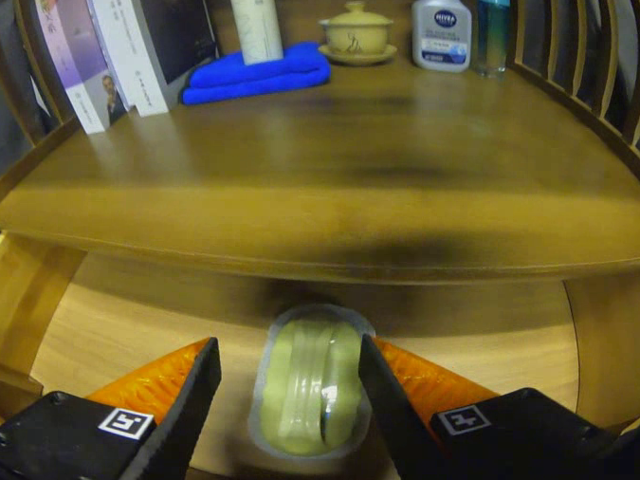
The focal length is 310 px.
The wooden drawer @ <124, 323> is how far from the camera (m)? 0.228 m.
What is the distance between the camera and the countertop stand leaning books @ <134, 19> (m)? 0.151 m.
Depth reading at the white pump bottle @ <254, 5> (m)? 0.204 m.
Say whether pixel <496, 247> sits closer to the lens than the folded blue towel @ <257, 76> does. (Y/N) Y.
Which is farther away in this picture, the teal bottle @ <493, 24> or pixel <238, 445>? The teal bottle @ <493, 24>.
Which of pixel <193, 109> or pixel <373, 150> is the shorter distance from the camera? Pixel <373, 150>.
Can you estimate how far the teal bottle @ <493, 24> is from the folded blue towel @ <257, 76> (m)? 0.249 m.
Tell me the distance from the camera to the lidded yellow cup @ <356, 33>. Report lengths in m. 0.234 m.
